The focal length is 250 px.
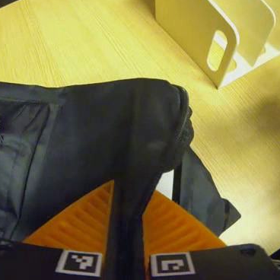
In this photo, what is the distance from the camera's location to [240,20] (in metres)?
0.293

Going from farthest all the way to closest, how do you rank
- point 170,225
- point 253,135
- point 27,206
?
point 253,135 → point 27,206 → point 170,225

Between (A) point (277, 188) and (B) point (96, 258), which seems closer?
(B) point (96, 258)

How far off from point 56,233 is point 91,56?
35.0 cm

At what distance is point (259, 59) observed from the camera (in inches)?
14.05

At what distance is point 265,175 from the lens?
0.310m

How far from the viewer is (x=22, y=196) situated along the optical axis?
0.790 ft

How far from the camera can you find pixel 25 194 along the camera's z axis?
0.242 meters

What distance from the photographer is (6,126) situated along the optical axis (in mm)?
259

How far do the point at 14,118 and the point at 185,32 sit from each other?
284 mm

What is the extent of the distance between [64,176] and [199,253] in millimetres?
193

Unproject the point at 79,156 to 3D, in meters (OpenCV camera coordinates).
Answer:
(-0.062, 0.021, 0.246)

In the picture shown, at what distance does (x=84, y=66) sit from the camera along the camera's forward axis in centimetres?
36.9

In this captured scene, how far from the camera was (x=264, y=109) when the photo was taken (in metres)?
0.340

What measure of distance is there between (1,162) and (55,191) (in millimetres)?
74

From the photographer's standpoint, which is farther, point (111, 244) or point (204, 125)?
point (204, 125)

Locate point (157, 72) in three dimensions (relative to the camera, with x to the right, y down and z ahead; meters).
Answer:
(0.029, -0.119, 0.368)
